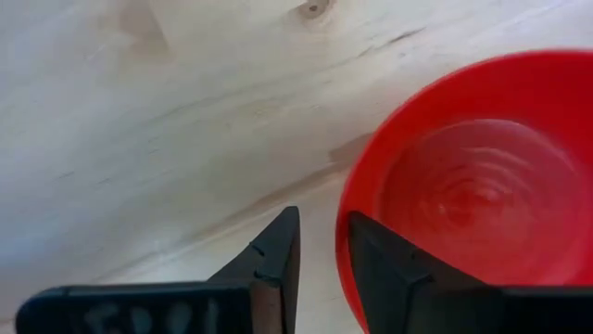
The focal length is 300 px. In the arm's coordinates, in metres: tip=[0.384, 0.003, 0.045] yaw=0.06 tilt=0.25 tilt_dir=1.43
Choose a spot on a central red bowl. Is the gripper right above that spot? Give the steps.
Central red bowl: at (473, 194)
Spot straight below the gripper: (316, 201)
Error right in the image ≈ 0.069 m
Error up in the image ≈ 0.006 m
Image right, in the arm's axes = (cos(yaw), sin(yaw)) = (cos(0.06), sin(0.06)) = (0.998, 0.060)
Image up, in the arm's axes = (-sin(yaw), cos(yaw)) = (-0.060, 0.998)
Move = error right * image right + error up * image up = 0.069 * (0.998, 0.060) + 0.006 * (-0.060, 0.998) = (0.069, 0.010) m
Target = tip + move = (0.384, 0.003) + (0.069, 0.010) = (0.453, 0.013) m
Distance to move = sqrt(0.069^2 + 0.010^2) = 0.070 m
Lined up (within 0.02 m)? 0.070 >= 0.02, so no
